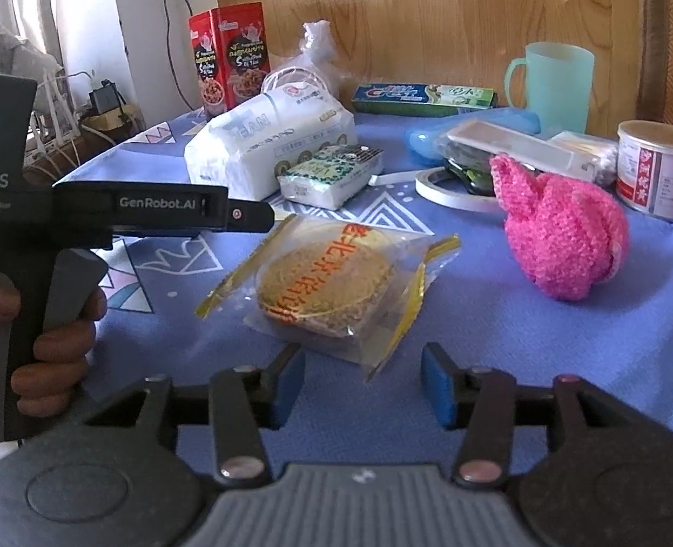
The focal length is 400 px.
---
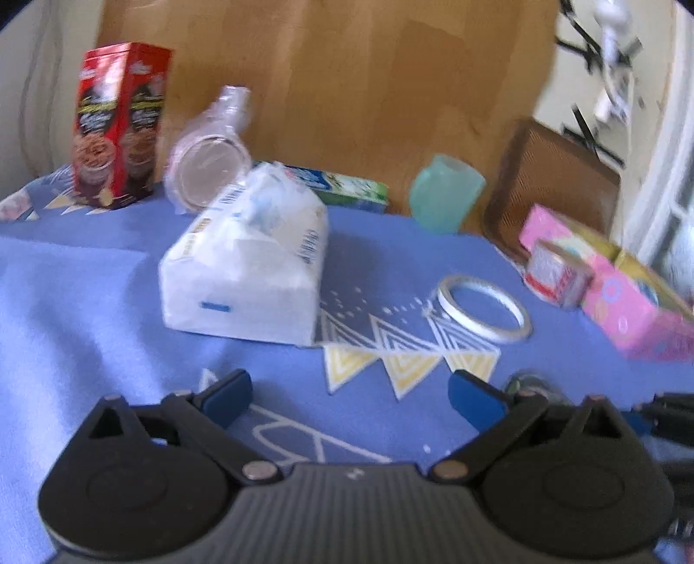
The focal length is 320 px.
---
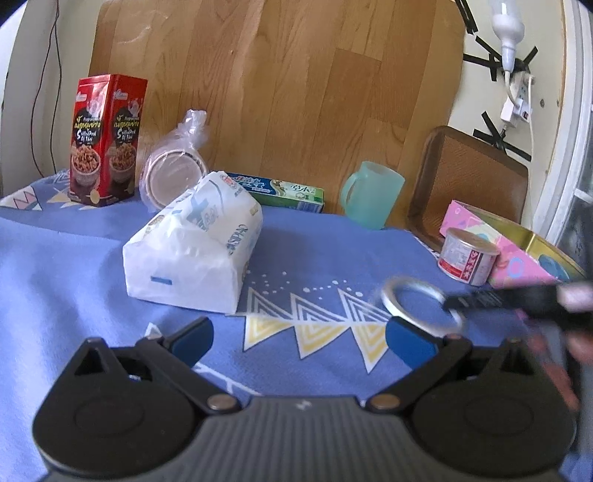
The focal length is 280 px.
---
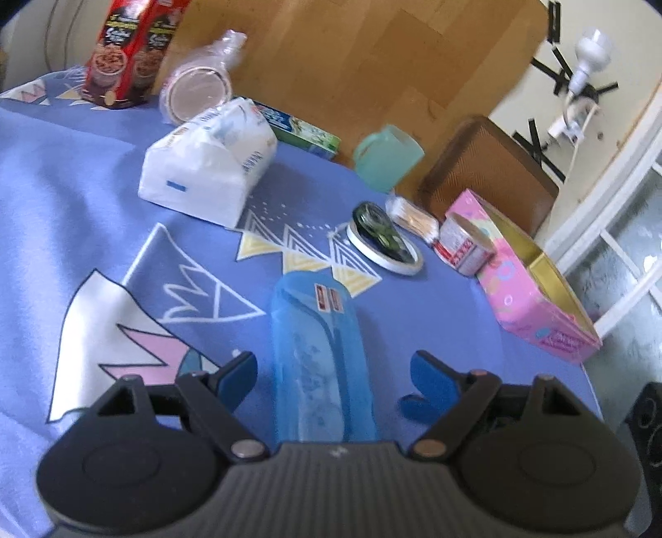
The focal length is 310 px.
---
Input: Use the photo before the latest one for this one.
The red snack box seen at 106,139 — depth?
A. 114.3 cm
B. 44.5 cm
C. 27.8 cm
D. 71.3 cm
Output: C
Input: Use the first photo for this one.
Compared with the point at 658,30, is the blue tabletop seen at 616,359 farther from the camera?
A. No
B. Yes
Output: A
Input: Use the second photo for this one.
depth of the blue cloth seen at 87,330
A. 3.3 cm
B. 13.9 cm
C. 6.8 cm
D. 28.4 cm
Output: B
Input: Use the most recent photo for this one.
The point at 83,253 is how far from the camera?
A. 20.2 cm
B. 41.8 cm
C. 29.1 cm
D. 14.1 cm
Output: D
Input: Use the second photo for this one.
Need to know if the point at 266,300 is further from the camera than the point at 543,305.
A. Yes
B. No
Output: B
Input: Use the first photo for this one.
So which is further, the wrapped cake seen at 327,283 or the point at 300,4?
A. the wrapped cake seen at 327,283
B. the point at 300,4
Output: B
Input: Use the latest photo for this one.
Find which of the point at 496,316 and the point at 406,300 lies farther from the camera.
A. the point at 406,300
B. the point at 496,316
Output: B
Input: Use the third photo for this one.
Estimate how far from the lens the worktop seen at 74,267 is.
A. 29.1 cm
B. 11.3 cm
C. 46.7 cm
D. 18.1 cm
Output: D
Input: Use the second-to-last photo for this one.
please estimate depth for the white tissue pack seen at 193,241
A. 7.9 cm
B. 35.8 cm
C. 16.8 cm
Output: C
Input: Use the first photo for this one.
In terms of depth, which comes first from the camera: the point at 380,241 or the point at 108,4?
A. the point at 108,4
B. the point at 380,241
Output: B
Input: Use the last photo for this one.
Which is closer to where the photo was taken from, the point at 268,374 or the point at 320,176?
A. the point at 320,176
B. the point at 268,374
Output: B
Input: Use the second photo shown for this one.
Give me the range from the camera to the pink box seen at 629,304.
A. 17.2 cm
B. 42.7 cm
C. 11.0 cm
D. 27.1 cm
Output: D
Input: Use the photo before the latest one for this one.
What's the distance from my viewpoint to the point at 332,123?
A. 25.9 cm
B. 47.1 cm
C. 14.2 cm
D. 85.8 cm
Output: B
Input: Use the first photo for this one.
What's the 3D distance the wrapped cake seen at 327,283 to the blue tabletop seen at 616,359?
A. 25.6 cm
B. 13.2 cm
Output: B
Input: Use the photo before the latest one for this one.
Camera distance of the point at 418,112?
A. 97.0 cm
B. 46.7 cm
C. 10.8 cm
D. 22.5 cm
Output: B
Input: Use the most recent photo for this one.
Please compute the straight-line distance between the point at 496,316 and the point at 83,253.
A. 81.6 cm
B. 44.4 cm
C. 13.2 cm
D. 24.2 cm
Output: B
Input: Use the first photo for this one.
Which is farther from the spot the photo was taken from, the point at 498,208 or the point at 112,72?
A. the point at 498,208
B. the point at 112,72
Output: B
